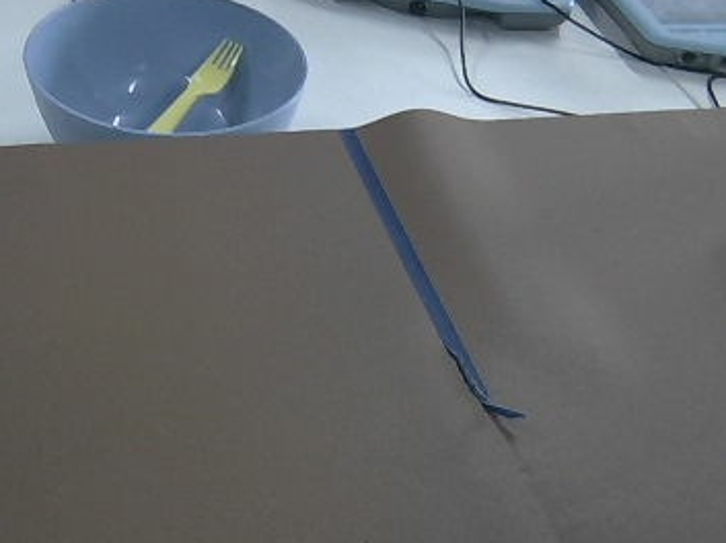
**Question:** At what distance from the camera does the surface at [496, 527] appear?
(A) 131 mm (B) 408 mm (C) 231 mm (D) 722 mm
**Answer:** B

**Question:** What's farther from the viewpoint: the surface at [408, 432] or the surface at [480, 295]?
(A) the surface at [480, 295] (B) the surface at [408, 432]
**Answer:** A

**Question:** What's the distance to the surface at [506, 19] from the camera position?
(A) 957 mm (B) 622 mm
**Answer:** A

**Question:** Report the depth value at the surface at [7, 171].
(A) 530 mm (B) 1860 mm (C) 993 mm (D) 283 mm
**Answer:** A

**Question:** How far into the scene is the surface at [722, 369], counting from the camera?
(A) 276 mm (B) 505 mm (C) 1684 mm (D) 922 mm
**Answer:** B

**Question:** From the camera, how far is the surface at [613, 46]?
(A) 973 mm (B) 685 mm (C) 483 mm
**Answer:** A

